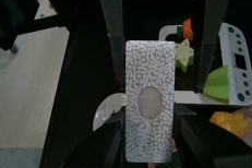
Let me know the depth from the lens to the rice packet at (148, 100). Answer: The camera is 12 centimetres from the rice packet at (148, 100).
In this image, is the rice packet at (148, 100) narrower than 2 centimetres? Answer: nope
